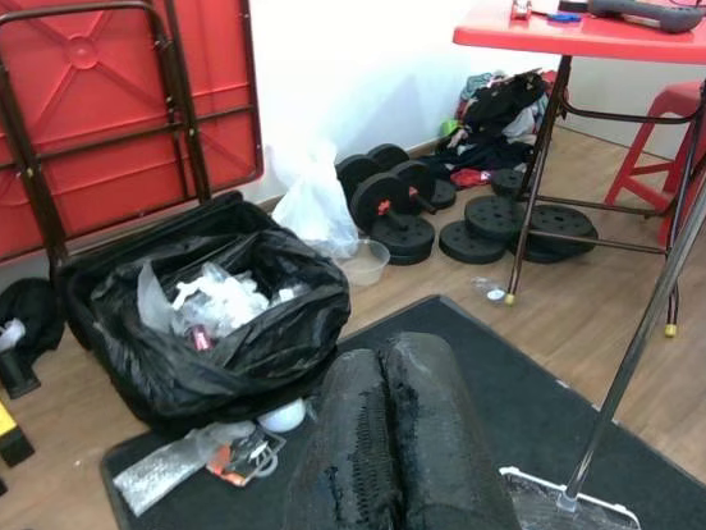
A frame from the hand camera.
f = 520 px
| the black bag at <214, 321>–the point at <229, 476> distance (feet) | 1 |
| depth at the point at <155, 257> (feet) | 4 |
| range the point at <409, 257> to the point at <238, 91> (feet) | 2 |
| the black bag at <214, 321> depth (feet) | 3 |
